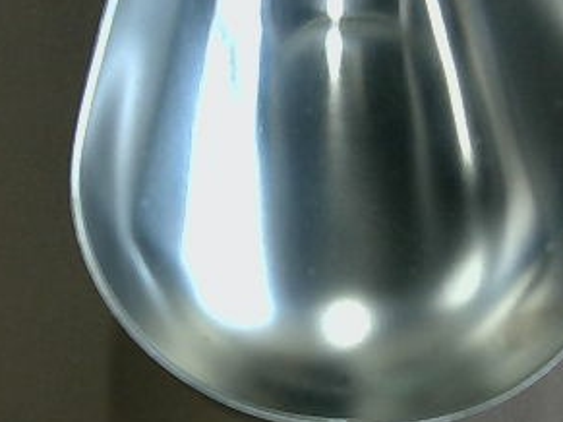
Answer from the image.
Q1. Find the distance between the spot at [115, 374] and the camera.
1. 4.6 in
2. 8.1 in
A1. 2

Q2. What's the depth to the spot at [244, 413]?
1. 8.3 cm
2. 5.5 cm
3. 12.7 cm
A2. 3

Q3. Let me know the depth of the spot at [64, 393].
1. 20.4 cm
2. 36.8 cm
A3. 1

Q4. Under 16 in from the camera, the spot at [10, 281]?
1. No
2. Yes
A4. 2

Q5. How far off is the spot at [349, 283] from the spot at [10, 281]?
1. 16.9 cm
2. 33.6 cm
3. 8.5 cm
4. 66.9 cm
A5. 3

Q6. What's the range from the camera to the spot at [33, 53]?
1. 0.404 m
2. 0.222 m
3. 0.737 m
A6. 2

